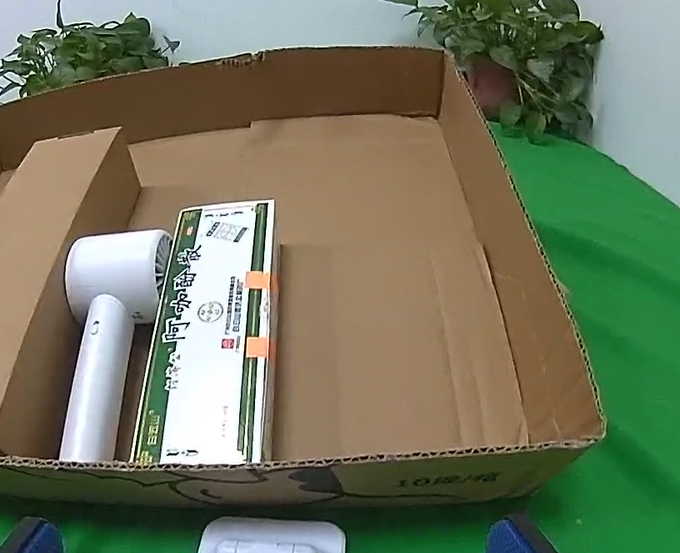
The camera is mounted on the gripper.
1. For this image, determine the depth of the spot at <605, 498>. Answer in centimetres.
roughly 23.5 cm
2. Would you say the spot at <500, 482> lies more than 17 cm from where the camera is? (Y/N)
Y
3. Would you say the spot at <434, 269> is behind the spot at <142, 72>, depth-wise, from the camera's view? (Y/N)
N
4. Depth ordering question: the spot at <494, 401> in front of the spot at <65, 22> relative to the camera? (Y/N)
Y
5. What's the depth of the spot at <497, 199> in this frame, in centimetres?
roughly 31.5 cm
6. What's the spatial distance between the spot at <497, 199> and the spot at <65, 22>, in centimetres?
roughly 124.4 cm
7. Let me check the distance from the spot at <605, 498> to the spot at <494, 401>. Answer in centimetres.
roughly 8.5 cm
